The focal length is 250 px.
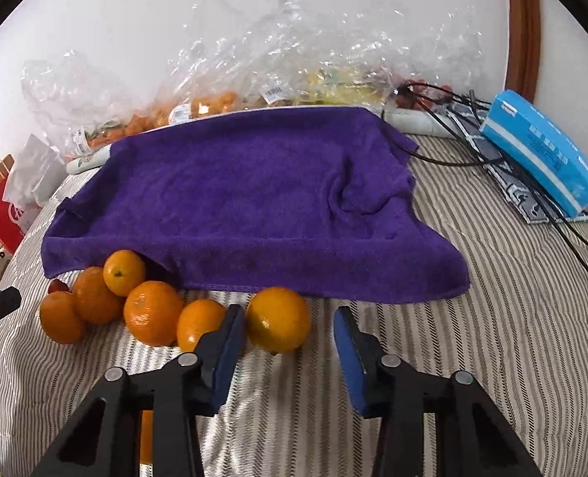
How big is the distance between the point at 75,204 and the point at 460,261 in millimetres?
363

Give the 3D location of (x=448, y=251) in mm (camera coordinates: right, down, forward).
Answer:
(94, 7, 134)

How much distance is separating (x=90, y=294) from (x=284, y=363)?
0.451 feet

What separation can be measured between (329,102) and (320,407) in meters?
0.307

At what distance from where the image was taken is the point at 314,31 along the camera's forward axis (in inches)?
10.70

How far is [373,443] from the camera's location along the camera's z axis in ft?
0.294

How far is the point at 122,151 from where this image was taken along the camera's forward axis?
28.0cm

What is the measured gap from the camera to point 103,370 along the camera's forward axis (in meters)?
0.121

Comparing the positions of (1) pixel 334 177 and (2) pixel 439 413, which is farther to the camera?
(1) pixel 334 177

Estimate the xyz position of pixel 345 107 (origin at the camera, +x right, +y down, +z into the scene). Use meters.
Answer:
(0.058, -0.148, 0.255)

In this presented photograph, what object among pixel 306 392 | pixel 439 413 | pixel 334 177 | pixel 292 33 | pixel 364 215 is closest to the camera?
pixel 439 413

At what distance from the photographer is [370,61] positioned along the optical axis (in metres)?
0.257

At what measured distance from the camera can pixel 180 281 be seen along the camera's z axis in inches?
6.30

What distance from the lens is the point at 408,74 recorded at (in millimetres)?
267

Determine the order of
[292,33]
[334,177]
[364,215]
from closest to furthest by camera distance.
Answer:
1. [364,215]
2. [334,177]
3. [292,33]

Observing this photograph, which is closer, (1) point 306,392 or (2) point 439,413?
(2) point 439,413

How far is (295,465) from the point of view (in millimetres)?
86

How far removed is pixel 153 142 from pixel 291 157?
204 millimetres

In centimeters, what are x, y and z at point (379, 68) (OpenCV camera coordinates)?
(10.4, -20.8, 24.4)

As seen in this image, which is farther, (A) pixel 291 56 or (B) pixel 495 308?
(A) pixel 291 56

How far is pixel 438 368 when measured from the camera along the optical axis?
0.110 metres

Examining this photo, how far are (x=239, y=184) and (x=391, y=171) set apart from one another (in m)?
0.136

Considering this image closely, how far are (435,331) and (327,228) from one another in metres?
0.099
